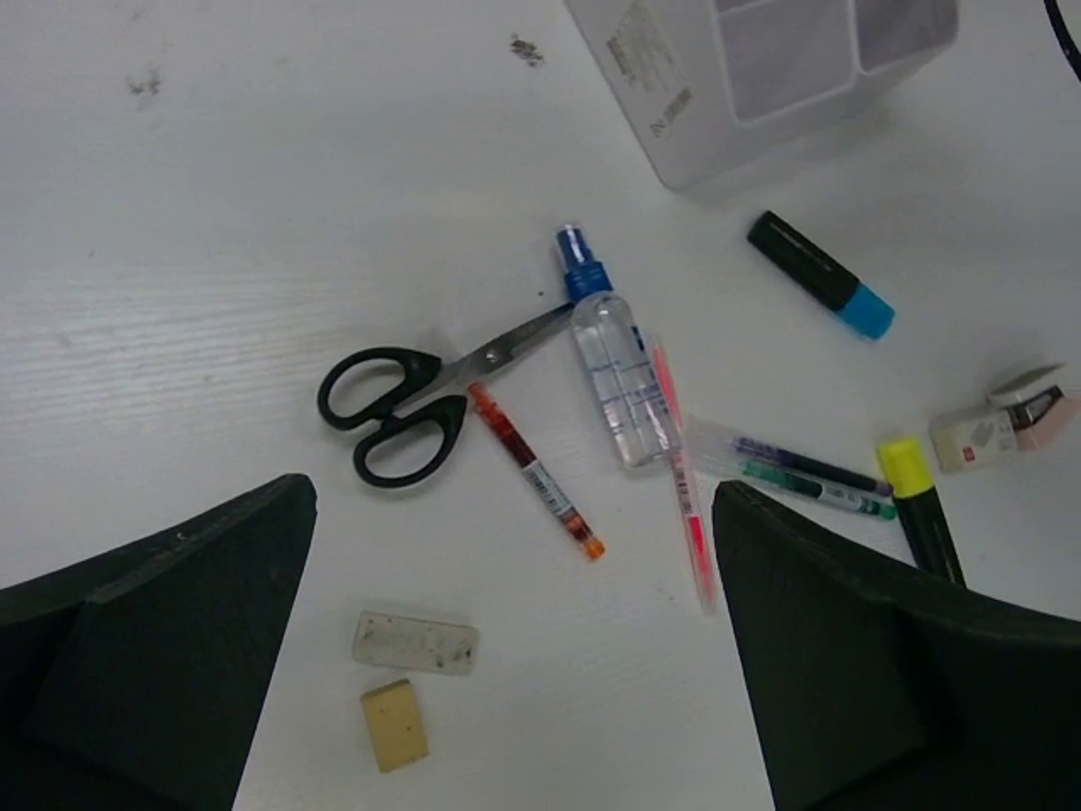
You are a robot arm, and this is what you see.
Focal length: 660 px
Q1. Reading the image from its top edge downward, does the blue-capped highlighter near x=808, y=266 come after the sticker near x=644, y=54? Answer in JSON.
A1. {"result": "yes"}

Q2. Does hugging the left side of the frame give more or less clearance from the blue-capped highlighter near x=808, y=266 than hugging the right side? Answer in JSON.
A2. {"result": "more"}

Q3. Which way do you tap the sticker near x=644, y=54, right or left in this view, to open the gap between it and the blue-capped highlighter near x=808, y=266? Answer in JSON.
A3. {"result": "left"}

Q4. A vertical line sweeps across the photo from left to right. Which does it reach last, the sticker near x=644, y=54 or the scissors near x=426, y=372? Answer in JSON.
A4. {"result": "the sticker"}

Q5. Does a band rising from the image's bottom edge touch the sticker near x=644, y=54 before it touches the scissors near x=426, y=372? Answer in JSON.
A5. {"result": "no"}

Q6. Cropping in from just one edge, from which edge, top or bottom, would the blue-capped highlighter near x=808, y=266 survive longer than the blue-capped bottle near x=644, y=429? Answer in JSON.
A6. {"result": "bottom"}

